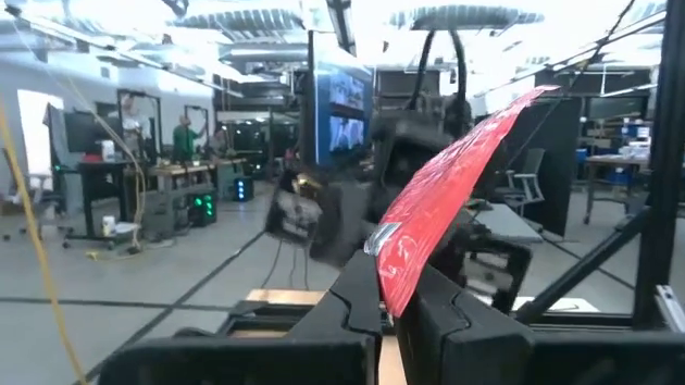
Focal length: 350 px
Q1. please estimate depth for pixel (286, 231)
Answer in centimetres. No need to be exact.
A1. I'd estimate 27 cm.

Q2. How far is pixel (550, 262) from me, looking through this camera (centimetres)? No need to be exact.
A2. Pixel (550, 262) sits about 331 cm away.

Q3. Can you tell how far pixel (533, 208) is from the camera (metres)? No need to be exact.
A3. About 4.41 m from the camera.

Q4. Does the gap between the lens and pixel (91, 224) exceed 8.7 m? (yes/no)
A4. No

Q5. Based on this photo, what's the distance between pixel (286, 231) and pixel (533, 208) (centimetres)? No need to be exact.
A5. Around 482 cm.

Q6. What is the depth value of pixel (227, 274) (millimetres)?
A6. It's roughly 3074 mm from the lens.

